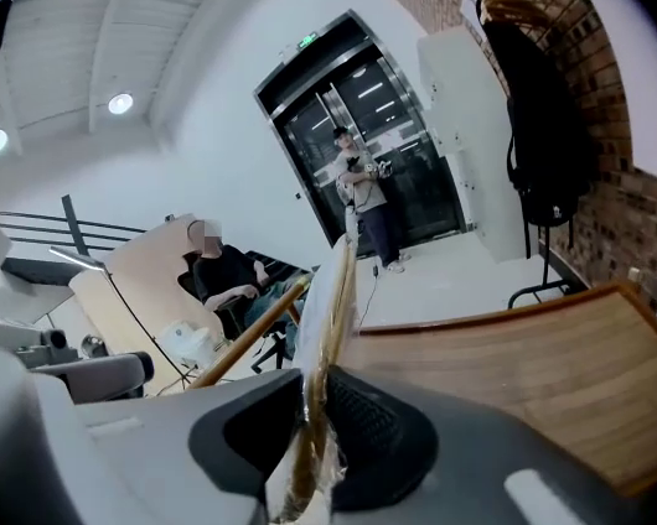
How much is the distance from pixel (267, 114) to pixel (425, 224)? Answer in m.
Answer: 2.95
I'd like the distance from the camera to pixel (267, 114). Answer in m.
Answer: 2.49
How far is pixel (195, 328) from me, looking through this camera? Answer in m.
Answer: 2.00
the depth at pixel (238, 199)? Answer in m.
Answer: 3.44
